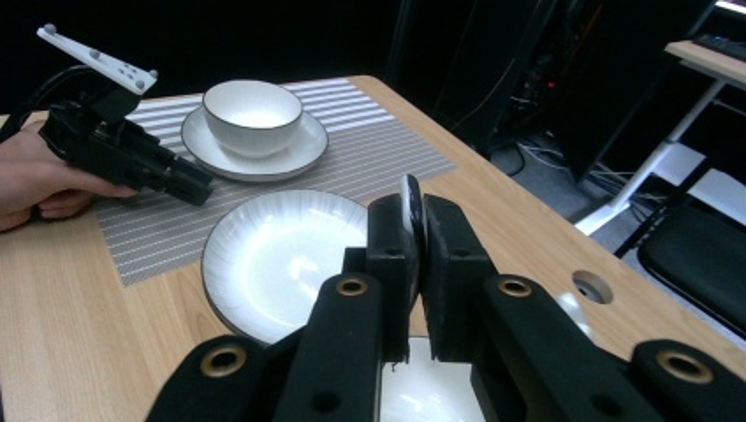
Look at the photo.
Prompt: If you push the bowl near [252, 109] toward the centre of the photo, on which side of it are you, left or right?
Response: Left

Prompt: Is it false that the bowl near [252, 109] sits right of the photo's centre?
Response: Yes

Prompt: Splitting the image down the middle and listing items per half, on which half's list, left or right, does the plate near [208, 153] appear?
Response: Left

